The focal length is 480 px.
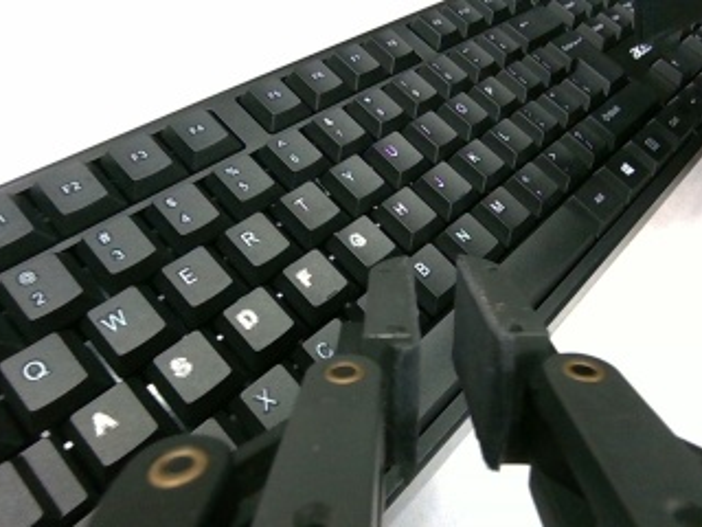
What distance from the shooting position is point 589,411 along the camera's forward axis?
5.9 cm

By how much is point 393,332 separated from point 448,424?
0.056 m

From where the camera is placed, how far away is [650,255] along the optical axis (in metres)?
0.181

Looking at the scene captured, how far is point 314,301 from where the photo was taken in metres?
0.128

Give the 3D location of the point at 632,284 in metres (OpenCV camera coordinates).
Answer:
(0.108, 0.008, 0.172)

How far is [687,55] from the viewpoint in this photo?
9.00 inches

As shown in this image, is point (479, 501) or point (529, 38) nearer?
point (479, 501)

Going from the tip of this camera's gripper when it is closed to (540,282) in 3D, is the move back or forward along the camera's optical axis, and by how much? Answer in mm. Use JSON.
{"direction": "forward", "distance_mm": 32}

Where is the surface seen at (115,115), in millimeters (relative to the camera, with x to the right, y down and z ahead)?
(-83, -53, 177)

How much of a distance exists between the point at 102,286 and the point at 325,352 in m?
0.059

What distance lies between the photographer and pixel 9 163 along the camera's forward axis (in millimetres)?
161

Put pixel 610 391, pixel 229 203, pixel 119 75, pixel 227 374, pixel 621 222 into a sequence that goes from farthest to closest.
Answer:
pixel 119 75 → pixel 621 222 → pixel 229 203 → pixel 227 374 → pixel 610 391

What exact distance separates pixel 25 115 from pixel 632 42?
267mm

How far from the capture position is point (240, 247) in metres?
0.132

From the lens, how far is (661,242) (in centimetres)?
18.5

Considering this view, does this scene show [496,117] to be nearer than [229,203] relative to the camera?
No

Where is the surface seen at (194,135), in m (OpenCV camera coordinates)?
(-0.047, -0.039, 0.148)

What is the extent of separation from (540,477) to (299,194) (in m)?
0.100

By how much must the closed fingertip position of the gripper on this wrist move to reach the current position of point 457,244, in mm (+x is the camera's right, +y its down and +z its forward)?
(13, -13, 33)

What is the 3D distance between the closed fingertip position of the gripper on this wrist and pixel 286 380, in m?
0.041

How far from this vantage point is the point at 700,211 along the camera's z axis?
19.8 centimetres

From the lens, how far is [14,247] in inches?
4.87

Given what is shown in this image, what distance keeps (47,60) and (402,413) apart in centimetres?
19.1

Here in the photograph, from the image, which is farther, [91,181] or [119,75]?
[119,75]

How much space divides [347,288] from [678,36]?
24.3 centimetres

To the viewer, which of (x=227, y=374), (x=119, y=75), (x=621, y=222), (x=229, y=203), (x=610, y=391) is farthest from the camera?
(x=119, y=75)

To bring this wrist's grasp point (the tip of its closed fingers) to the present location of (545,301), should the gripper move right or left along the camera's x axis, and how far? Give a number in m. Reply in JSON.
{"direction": "right", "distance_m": 0.041}
